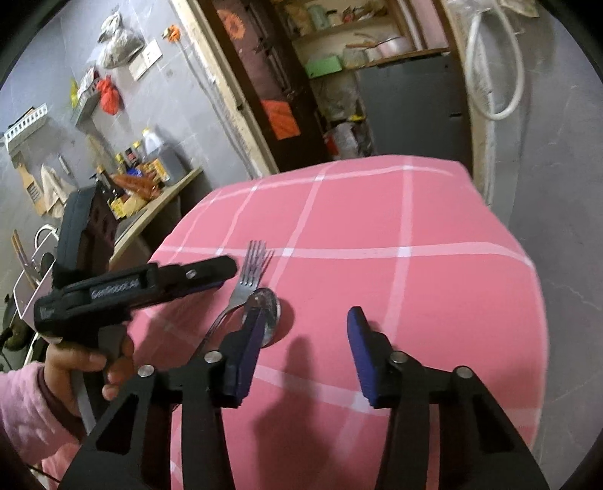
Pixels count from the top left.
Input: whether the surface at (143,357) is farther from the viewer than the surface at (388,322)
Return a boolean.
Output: true
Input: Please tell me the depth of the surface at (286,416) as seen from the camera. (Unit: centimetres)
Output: 10.1 cm.
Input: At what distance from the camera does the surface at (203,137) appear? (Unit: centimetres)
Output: I'd estimate 66.9 cm.
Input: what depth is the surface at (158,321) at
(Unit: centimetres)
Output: It's about 21.7 cm away.
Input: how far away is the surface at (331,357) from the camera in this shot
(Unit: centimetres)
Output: It's 12.1 cm away.
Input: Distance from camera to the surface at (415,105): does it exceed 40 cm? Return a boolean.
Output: true
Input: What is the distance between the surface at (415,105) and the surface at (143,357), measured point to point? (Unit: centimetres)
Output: Somewhere around 108.9 cm.
